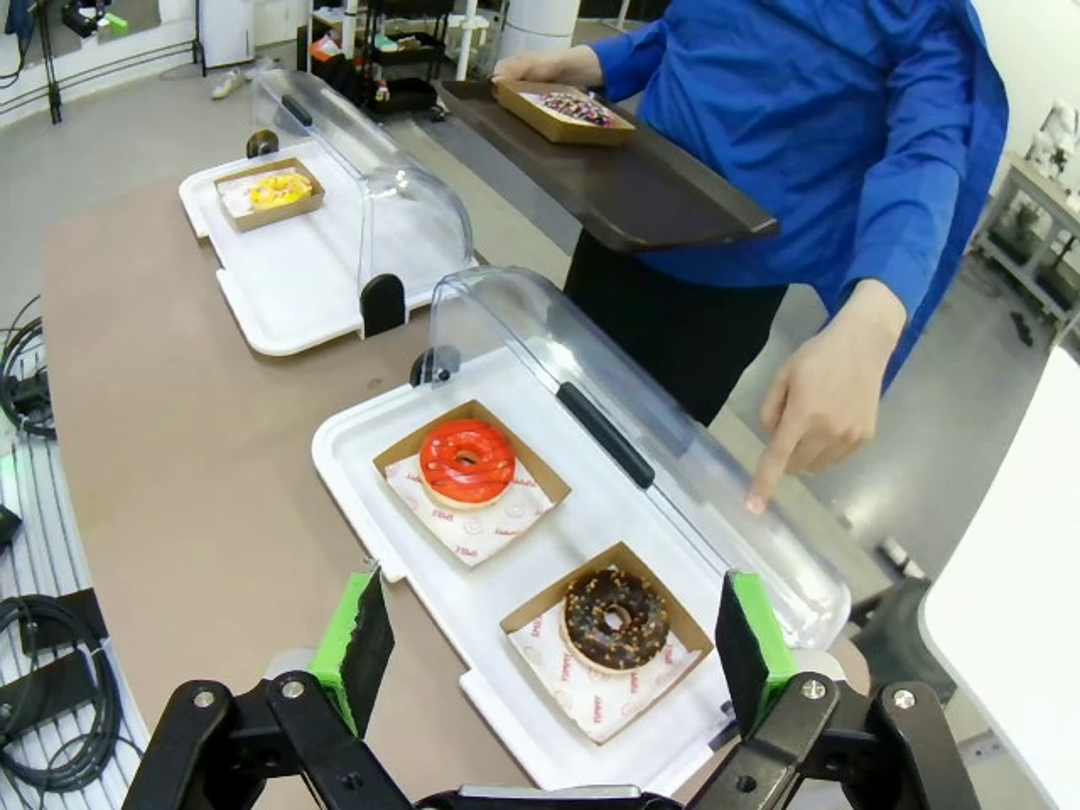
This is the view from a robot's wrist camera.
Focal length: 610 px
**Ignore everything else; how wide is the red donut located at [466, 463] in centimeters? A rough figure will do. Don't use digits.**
nine centimetres

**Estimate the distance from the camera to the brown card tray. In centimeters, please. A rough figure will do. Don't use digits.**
forty-nine centimetres

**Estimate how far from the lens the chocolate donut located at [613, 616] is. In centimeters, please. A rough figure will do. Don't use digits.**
fifty centimetres

